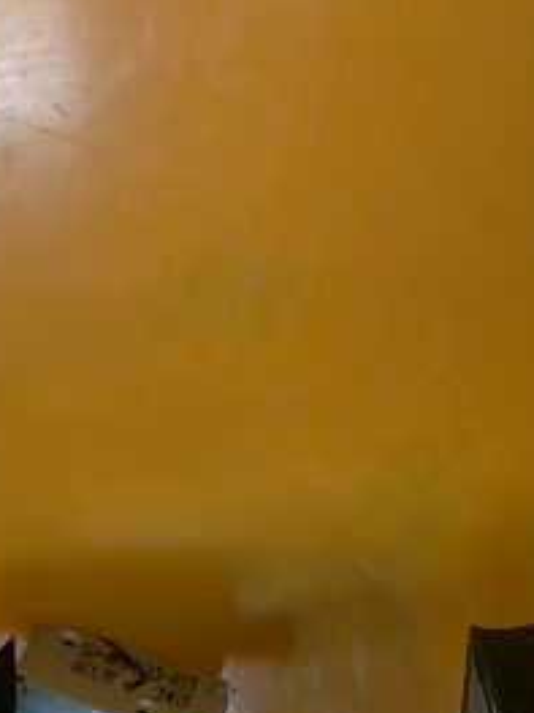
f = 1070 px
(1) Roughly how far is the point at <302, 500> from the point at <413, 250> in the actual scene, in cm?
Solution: Around 2.8 cm.
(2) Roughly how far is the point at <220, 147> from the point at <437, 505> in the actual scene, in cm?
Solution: Around 4.3 cm.
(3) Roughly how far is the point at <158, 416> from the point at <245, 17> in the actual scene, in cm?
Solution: Around 4.1 cm.
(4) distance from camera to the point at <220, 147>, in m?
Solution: Around 0.101 m.
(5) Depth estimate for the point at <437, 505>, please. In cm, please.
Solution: Around 11.3 cm.
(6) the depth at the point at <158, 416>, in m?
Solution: Around 0.111 m.
